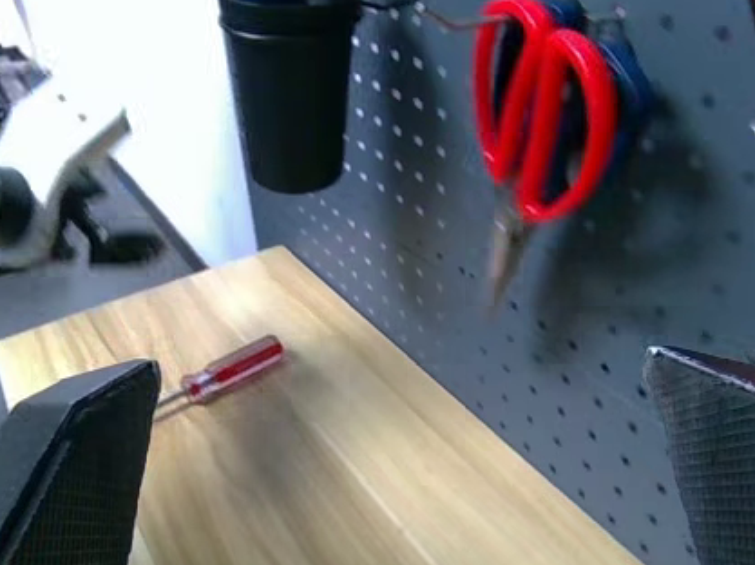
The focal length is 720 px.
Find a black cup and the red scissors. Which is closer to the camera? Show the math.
Black cup: at (290, 49), depth ≈ 38.6 cm
Red scissors: at (520, 125), depth ≈ 30.7 cm
Compare the depths: 30.7 < 38.6
Closer: red scissors
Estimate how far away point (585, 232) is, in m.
0.36
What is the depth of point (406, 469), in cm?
47.9
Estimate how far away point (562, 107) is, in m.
0.29
